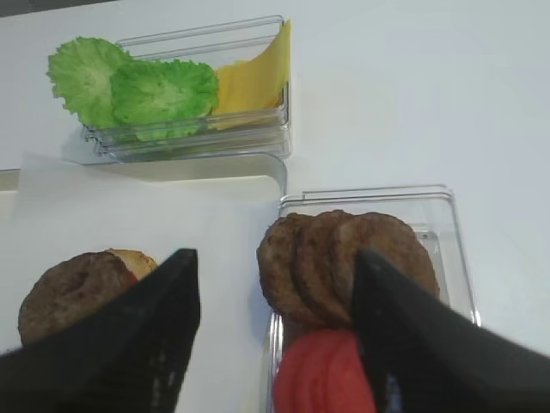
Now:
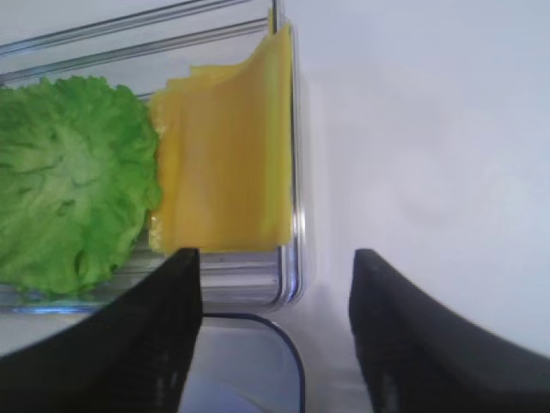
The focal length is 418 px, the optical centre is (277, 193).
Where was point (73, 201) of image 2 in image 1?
[167, 109]
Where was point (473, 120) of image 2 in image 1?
[368, 89]
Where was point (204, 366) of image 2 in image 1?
[228, 194]
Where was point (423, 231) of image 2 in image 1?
[345, 130]
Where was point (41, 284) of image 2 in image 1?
[148, 138]
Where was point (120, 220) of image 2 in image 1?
[195, 113]
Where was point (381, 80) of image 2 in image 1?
[326, 75]
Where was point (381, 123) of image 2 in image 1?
[326, 91]
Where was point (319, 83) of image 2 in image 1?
[297, 77]
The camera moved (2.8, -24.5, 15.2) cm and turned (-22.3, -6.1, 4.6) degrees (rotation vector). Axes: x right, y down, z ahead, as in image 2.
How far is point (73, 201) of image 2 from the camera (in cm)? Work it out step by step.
Same point in image 1: (167, 109)
Lens distortion: small
Corrected for the turn = (167, 109) rotated by (22.3, 6.1, -4.6) degrees = (185, -71)
Disparity in y = -71 - 201 = -272 px
Pixels from centre = -71 - 193 = -264 px
Depth = (focal length * move down - pixels from centre * move ahead) / disparity = (418 * (-24.5) - (-264) * 15.2) / (-272) = (-10241 - (-4012.8)) / (-272) = -6228.2 / (-272) = 22.9 cm
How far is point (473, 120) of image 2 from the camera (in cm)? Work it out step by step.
Same point in image 1: (368, 89)
Lens distortion: small
Corrected for the turn = (368, 89) rotated by (22.3, 6.1, -4.6) degrees = (423, -133)
Disparity in y = -133 - 120 = -253 px
Pixels from centre = -133 - 193 = -326 px
Depth = (focal length * move down - pixels from centre * move ahead) / disparity = (418 * (-24.5) - (-326) * 15.2) / (-253) = (-10241 - (-4955.2)) / (-253) = -5285.8 / (-253) = 20.9 cm
